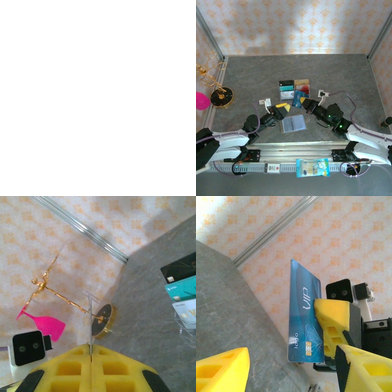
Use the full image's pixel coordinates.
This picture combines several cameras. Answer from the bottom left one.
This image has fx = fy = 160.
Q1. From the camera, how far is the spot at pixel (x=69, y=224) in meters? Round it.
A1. 0.81

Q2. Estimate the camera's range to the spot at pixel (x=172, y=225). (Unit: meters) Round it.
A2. 0.61

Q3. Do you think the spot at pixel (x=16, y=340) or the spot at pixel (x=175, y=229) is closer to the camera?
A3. spot at pixel (x=16, y=340)

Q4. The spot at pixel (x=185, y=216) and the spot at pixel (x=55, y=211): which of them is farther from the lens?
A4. spot at pixel (x=55, y=211)

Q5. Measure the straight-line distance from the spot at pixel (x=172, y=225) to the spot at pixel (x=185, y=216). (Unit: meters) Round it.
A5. 0.05

